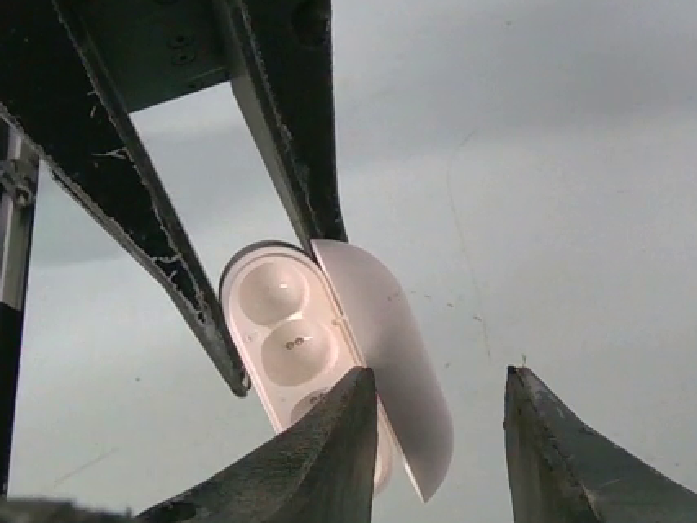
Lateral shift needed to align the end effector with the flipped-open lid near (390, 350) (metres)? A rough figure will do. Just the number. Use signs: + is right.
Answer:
-0.01
